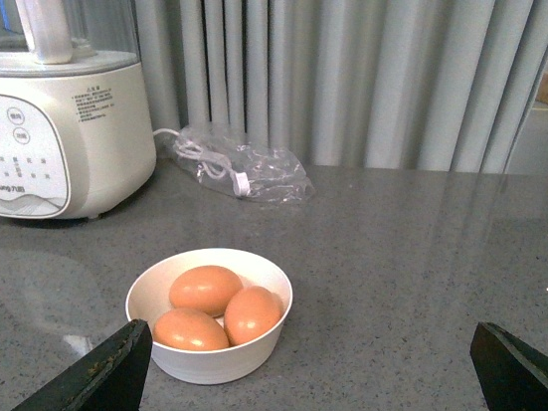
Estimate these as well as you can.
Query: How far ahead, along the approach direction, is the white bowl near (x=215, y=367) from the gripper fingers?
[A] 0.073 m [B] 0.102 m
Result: B
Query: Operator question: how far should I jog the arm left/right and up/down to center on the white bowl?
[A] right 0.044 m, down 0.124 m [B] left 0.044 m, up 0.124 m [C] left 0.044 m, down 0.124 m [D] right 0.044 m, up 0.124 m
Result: C
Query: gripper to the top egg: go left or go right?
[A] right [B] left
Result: B
